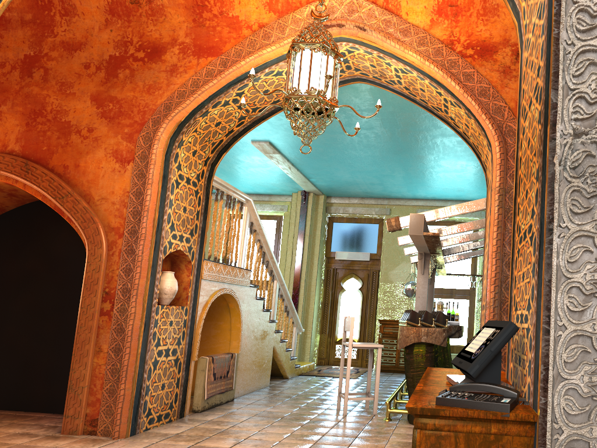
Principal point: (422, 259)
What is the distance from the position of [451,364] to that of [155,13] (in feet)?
26.7

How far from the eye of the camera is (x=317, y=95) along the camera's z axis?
13.5 feet

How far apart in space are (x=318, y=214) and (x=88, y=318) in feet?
26.1

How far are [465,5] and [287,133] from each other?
451 centimetres

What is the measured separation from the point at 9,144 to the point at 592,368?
6.68 m

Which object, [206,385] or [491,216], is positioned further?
[206,385]

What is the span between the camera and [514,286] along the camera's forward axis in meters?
2.65

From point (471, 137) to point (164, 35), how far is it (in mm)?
3665

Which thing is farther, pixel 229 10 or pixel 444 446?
pixel 229 10

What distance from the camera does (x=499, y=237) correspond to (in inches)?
194

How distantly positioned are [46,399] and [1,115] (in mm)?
3341

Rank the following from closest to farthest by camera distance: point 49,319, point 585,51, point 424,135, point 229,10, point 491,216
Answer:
point 585,51 → point 491,216 → point 229,10 → point 49,319 → point 424,135

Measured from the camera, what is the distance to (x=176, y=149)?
5.62m

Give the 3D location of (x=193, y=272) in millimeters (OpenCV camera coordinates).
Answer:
(-2789, 162, 6162)

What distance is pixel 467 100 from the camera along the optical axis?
5.14 meters

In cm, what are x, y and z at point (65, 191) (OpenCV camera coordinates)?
(-384, -74, 538)

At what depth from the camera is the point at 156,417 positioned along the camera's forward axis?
18.2 ft

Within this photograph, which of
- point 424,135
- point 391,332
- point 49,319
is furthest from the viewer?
point 391,332

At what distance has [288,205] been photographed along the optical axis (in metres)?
13.3

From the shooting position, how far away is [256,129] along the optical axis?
338 inches

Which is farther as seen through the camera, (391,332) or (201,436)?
(391,332)

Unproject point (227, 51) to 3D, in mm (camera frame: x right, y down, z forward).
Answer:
(-2133, -2283, 5454)

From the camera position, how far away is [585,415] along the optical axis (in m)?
1.61
